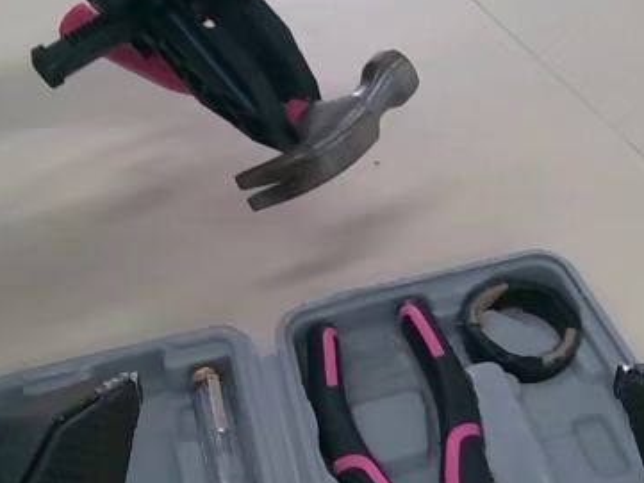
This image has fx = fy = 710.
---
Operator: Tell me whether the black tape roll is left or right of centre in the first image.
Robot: Right.
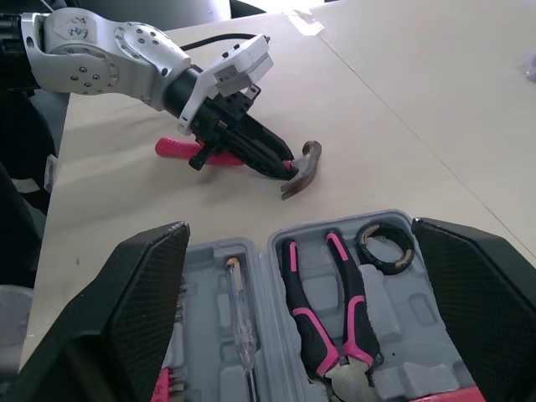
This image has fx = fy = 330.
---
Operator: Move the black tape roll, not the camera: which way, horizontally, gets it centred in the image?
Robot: Left.
